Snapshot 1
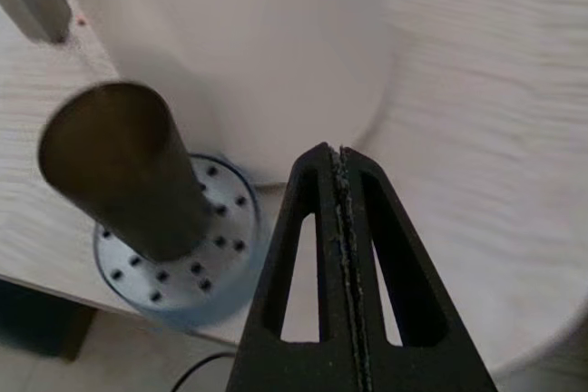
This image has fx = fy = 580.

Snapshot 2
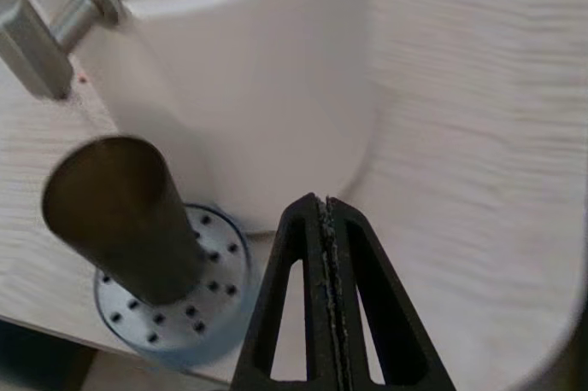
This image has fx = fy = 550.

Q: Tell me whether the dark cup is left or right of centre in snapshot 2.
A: Left.
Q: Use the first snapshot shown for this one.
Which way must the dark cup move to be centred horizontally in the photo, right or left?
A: Right.
